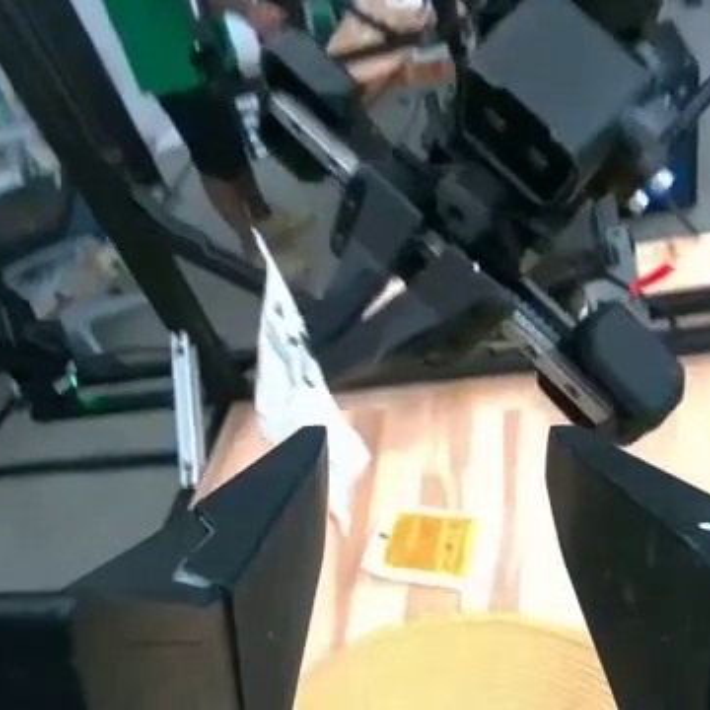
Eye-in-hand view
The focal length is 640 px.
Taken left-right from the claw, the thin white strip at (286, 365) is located 0.041 m left.
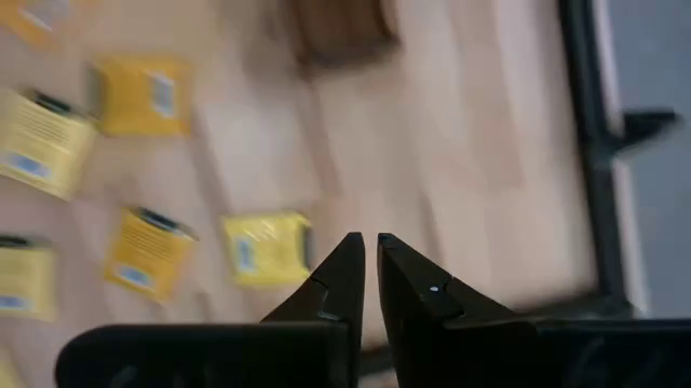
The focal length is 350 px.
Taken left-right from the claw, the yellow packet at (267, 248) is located 0.079 m left.
